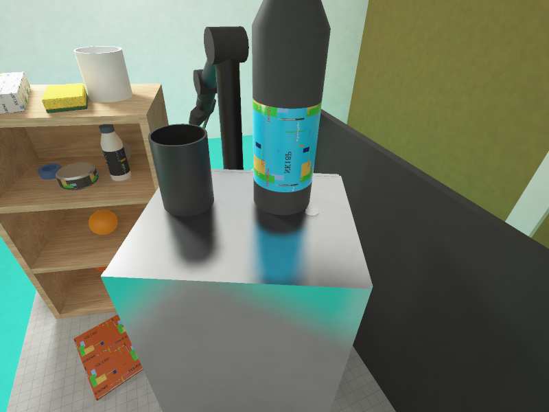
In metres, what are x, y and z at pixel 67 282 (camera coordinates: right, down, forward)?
(-0.646, 0.239, 0.941)

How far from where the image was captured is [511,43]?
2141mm

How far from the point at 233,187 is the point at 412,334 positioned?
469 mm

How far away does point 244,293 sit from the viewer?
34.6cm

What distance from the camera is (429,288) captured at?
0.545 meters

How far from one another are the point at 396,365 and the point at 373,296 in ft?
0.519

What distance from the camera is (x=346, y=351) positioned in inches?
16.18

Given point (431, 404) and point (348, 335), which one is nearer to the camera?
point (348, 335)

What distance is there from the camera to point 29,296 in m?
1.943

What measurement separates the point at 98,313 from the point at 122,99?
0.643 meters

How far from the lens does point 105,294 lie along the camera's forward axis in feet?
3.119

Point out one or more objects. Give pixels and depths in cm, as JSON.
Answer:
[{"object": "can", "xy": [77, 176], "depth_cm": 70.9}, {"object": "book", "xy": [107, 356], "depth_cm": 80.0}, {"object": "sponge", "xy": [65, 97], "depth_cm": 59.0}, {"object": "bottle", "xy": [114, 153], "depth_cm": 72.1}]

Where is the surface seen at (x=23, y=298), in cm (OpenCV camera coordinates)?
(-160.7, 59.1, 193.0)

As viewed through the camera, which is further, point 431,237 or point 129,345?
point 129,345

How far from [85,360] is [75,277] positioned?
311 millimetres

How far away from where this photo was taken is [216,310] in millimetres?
366

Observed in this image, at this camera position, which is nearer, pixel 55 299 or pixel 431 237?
pixel 431 237

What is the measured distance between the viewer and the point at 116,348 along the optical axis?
0.818 meters
